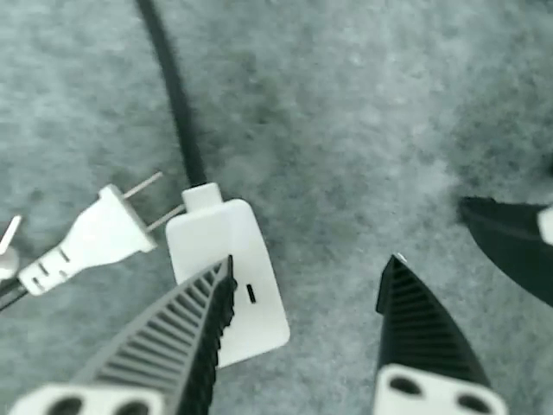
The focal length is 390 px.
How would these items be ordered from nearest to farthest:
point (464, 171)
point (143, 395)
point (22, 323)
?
point (143, 395) → point (22, 323) → point (464, 171)

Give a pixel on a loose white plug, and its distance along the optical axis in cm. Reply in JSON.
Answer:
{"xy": [87, 238], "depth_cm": 11.9}

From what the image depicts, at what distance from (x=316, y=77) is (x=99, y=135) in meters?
0.076

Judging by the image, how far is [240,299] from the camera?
0.416 feet

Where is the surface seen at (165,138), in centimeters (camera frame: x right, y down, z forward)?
(-3.6, -2.3, 12.9)

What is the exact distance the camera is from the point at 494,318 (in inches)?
6.46

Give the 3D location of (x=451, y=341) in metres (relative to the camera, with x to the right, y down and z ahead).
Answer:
(0.038, 0.028, 0.084)

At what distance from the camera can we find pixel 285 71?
13.8 cm

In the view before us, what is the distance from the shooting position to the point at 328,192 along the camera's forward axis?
14.4 cm

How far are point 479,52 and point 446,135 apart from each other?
0.037 m

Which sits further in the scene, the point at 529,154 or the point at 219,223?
the point at 529,154

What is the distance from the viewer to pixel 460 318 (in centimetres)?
16.0

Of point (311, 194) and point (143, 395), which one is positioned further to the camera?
point (311, 194)

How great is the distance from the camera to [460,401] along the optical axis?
0.226 ft

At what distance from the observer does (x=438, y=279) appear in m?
0.157

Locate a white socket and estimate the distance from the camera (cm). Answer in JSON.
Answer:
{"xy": [226, 235], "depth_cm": 12.6}

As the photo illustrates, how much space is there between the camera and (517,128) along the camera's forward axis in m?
0.163

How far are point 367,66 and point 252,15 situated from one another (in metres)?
0.046

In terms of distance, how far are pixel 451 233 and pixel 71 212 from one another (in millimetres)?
139
